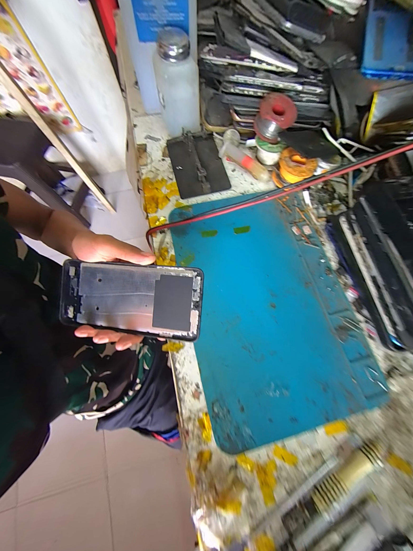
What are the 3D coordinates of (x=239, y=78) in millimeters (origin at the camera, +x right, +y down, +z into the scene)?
(47, -281, 261)

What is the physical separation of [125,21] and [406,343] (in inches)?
20.29

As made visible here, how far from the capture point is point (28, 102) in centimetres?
68.8

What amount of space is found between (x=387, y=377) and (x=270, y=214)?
24.2 cm

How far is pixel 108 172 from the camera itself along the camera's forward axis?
4.733 ft

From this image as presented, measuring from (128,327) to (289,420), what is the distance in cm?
19.5

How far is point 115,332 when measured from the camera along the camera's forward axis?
0.627 ft

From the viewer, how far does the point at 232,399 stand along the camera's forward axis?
197mm

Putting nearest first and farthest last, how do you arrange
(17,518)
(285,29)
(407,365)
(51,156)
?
(407,365)
(285,29)
(17,518)
(51,156)

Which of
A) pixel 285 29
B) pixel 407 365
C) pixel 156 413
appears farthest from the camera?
pixel 156 413

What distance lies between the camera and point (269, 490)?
17.6 centimetres

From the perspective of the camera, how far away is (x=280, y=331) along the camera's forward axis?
219 mm

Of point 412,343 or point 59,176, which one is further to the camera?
point 59,176

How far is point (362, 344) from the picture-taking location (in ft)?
0.71

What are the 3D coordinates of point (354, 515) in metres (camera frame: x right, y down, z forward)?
(0.136, 0.219, 0.167)

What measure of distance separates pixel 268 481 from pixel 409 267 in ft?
0.81

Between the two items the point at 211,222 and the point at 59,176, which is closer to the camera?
the point at 211,222

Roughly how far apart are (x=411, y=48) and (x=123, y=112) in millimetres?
1412

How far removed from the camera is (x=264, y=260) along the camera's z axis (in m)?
0.25

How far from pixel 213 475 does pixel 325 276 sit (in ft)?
0.82

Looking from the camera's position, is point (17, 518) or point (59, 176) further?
point (59, 176)

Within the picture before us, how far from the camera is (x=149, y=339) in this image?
450 mm

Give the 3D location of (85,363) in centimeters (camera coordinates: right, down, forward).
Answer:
(-19.0, 13.8, 28.6)
